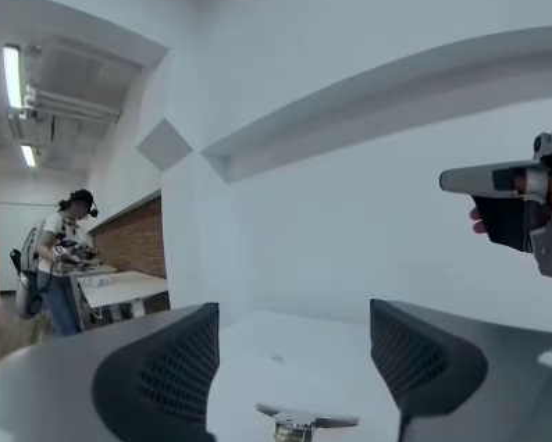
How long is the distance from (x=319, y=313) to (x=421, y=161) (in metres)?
0.636

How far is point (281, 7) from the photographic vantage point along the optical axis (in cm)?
62.1

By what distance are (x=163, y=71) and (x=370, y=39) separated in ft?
3.228

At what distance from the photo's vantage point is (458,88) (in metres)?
0.423

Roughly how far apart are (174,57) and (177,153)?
0.504 meters

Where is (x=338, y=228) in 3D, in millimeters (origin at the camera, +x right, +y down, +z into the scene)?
(212, 28, 692)

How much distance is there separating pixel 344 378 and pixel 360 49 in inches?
32.60

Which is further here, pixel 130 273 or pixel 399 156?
pixel 130 273

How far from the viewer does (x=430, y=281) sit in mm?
524

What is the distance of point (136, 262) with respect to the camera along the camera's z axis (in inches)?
73.99

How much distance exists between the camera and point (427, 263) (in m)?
0.528

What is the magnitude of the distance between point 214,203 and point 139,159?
45.04 inches

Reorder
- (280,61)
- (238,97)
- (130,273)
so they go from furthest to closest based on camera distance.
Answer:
1. (130,273)
2. (238,97)
3. (280,61)

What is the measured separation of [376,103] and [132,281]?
1.883 metres

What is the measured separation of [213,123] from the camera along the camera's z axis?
844 mm

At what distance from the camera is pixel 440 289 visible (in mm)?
507

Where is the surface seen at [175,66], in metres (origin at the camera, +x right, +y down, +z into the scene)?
(-0.516, -0.751, 0.837)

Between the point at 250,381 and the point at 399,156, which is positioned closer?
the point at 250,381

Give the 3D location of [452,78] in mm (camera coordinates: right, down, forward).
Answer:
(540, -434, 427)

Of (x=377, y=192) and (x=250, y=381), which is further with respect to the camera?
(x=377, y=192)

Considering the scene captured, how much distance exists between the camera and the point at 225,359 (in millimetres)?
482

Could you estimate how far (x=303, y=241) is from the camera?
0.776 meters

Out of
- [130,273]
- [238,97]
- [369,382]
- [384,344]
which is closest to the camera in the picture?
[384,344]
